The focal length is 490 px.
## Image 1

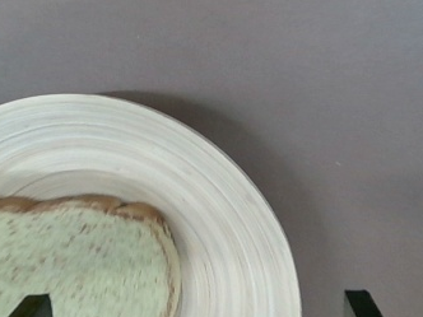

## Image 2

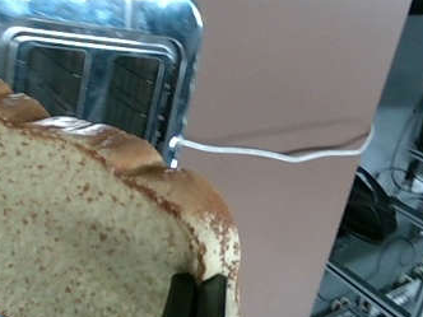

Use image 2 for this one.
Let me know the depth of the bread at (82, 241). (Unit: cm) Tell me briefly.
The depth of the bread at (82, 241) is 17.6 cm.
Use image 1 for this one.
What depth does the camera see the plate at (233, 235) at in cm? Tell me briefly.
The plate at (233, 235) is at a depth of 33.3 cm.
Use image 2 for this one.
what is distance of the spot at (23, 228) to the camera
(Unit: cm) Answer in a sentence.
The spot at (23, 228) lies at roughly 19.1 cm from the camera.
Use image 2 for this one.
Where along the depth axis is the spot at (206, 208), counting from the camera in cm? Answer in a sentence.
By my estimate, the spot at (206, 208) is 15.3 cm from the camera.
